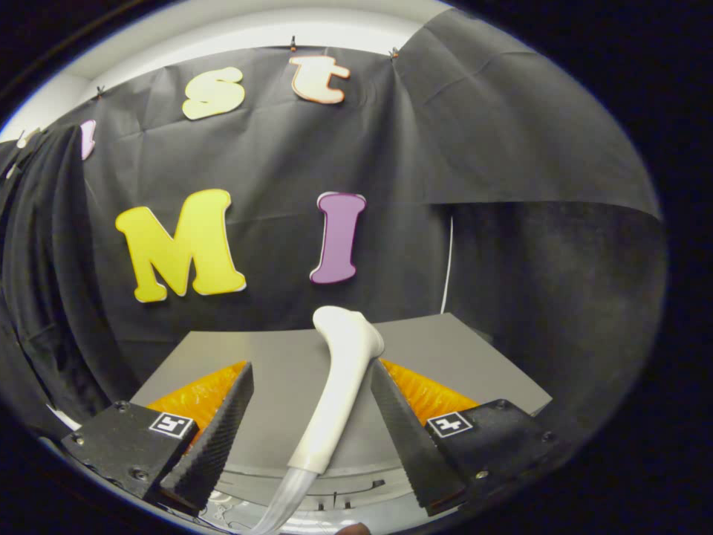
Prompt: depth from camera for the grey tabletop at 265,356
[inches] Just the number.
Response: 12.6

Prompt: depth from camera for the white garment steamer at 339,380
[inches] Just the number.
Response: 8.4

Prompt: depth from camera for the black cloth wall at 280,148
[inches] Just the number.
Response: 21.9

